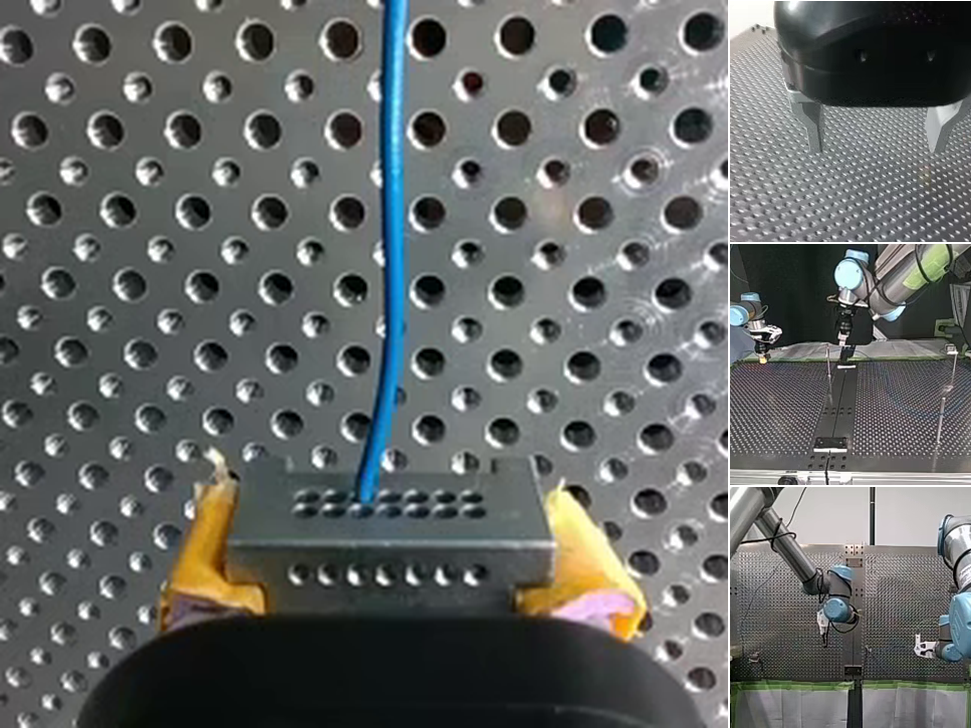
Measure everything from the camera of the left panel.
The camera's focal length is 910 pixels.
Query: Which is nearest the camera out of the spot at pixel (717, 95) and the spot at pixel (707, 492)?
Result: It's the spot at pixel (717, 95).
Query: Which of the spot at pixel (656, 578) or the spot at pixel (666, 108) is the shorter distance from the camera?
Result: The spot at pixel (666, 108).
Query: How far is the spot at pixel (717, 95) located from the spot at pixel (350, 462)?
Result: Roughly 133 millimeters.
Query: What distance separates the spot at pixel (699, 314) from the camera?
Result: It's about 227 millimeters away.
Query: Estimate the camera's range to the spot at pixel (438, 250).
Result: 231 millimeters from the camera.
